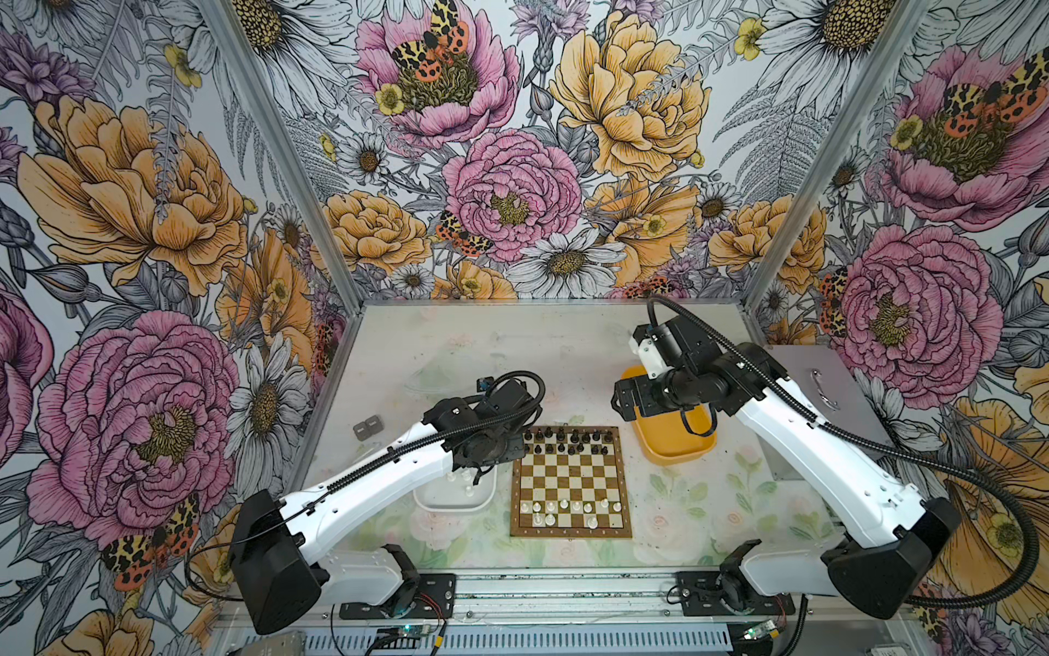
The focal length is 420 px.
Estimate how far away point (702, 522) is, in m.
0.84
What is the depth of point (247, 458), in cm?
80.8
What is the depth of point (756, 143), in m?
0.94
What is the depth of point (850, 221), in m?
0.90
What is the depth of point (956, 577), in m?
0.68
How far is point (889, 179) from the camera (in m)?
0.81
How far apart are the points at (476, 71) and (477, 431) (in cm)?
72.3
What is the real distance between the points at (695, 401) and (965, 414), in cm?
46.5
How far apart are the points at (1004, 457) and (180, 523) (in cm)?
125.6
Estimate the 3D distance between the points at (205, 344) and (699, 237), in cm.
112.4
